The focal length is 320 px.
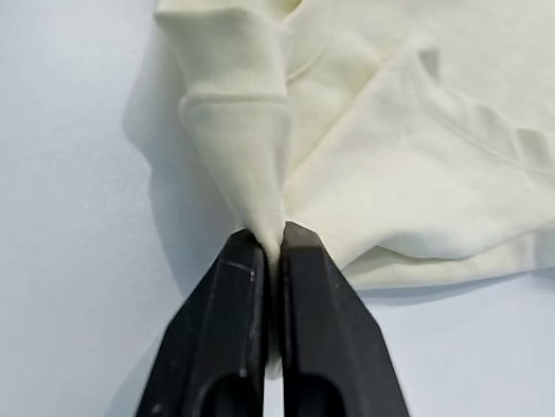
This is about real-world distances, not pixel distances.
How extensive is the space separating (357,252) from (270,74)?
6.4 cm

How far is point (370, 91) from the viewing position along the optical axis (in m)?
0.131

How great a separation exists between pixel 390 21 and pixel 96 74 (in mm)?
127

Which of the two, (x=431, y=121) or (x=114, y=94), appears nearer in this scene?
(x=114, y=94)

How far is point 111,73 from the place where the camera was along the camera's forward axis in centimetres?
10.6

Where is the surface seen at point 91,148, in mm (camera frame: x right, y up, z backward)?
(-58, 19, -100)

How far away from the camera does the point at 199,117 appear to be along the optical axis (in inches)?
3.23

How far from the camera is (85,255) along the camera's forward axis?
0.094 meters

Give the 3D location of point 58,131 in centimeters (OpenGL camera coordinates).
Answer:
(-6.6, 2.3, -9.7)

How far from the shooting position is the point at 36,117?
0.096 meters

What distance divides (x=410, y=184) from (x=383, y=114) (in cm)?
3.1

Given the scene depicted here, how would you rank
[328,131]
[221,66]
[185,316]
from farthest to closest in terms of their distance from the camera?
[328,131], [221,66], [185,316]

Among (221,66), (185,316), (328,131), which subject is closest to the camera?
(185,316)

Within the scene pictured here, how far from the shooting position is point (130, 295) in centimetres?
9.7

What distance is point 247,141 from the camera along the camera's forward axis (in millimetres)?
81

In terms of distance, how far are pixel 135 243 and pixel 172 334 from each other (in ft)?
0.153

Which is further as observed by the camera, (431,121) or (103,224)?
(431,121)

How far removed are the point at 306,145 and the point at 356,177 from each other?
2.4cm

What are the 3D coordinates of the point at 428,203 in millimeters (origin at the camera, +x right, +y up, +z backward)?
(63, 2, -135)

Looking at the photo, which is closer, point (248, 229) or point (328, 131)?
point (248, 229)

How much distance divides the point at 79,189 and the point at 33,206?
13mm

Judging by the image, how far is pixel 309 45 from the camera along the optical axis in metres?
0.124

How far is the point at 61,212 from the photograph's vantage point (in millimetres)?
94
